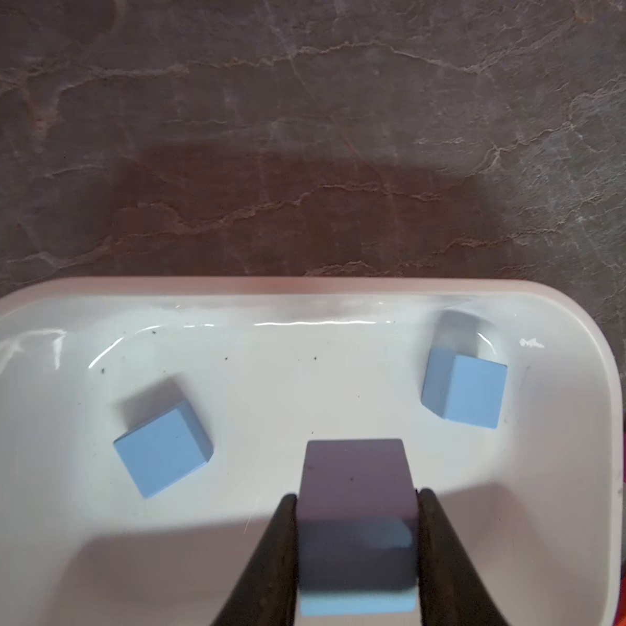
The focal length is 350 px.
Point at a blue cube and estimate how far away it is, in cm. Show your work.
Pixel: (466, 381)
Endpoints: (424, 380), (502, 395)
Size in pixels = √((502 − 424)² + (395 − 380)²) = 79 px
Actual size ≈ 3.8 cm
Depth = focal length × actual size ÷ size in pixels = 350 × 3.8 ÷ 79 = 16.8 cm
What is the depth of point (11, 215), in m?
0.160
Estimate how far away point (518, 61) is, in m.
0.206
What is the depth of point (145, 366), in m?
0.167
